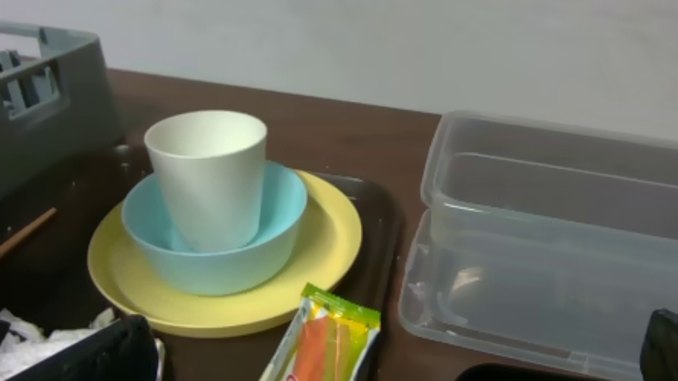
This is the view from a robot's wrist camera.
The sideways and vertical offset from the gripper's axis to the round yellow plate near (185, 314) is 126 mm to the left and 132 mm down.
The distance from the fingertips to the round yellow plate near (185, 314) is 247 mm.
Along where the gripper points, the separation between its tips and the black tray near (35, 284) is 187 mm.
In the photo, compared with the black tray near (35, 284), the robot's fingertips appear lower.
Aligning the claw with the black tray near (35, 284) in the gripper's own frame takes 230 mm to the left and 125 mm down.
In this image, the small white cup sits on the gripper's left.
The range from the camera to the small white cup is 314 mm.
